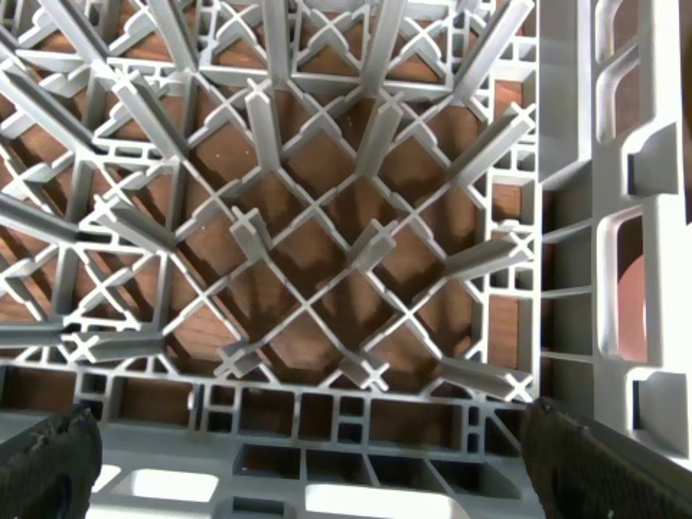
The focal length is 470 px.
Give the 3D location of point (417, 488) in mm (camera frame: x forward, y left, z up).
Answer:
(245, -36, -118)

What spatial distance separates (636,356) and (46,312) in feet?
0.948

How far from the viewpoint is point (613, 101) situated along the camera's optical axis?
22.9 centimetres

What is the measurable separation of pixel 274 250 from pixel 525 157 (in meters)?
0.156

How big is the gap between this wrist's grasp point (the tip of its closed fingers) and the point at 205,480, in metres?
0.117

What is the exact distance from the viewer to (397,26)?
0.710 feet

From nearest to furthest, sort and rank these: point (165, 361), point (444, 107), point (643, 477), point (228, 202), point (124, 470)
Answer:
point (643, 477), point (124, 470), point (165, 361), point (228, 202), point (444, 107)

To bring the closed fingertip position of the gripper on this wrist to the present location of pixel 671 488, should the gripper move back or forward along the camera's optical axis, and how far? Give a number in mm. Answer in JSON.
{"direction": "back", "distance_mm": 31}

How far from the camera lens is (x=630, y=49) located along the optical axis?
21.3 cm

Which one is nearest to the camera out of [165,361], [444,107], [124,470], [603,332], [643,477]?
[643,477]

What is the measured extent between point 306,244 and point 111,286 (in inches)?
4.29

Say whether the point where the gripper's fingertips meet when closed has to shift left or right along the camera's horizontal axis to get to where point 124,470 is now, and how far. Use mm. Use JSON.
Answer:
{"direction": "left", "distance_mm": 82}

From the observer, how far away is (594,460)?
0.074 metres

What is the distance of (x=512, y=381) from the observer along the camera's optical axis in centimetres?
17.8

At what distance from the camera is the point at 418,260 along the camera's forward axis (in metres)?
0.272

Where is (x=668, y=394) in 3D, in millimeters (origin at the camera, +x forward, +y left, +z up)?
(184, -120, -50)

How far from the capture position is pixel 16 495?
6.5cm

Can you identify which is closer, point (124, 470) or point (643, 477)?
point (643, 477)

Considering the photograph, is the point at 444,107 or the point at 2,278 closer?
the point at 2,278

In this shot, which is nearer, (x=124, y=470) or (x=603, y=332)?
(x=124, y=470)

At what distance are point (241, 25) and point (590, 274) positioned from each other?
0.229m

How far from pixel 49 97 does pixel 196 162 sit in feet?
0.270

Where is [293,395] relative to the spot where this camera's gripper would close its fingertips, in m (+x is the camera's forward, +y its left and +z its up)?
(0.159, 0.020, -0.040)

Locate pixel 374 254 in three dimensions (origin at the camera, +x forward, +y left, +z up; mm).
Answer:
(200, -11, 2)

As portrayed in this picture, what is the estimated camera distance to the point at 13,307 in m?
0.244

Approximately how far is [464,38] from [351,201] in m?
0.118

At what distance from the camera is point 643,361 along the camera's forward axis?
0.190 meters
